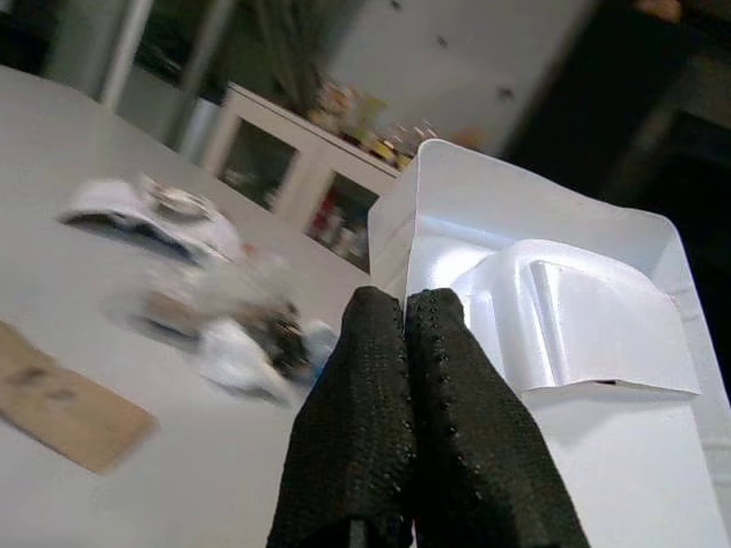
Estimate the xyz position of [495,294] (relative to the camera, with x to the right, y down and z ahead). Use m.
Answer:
(0.035, 0.005, 0.127)

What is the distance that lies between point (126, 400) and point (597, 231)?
0.280 meters

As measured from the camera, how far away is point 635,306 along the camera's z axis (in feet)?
0.433

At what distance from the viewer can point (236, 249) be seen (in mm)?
589

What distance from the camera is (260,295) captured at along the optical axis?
16.20 inches

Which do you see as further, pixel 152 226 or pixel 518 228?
pixel 152 226

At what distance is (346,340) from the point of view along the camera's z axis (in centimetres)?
7.6

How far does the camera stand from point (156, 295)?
1.215 ft

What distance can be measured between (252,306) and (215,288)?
0.114 feet

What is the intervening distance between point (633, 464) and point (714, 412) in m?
0.033

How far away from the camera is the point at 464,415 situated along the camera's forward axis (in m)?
0.061

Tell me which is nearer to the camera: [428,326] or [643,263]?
[428,326]

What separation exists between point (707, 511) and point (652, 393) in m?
0.031

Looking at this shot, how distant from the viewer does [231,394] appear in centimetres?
34.8

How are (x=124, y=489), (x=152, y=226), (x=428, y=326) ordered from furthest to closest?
(x=152, y=226)
(x=124, y=489)
(x=428, y=326)

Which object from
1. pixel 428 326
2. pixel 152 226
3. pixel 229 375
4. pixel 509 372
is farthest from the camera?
pixel 152 226

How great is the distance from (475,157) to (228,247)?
481mm

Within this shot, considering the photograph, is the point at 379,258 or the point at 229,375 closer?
the point at 379,258

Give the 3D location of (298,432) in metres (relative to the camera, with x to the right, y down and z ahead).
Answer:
(-0.009, 0.021, 0.063)

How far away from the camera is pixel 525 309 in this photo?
119 mm

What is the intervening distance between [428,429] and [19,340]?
324 mm

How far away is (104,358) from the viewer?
0.316 metres

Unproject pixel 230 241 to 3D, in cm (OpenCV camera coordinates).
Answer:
(-17.1, -4.2, 59.4)
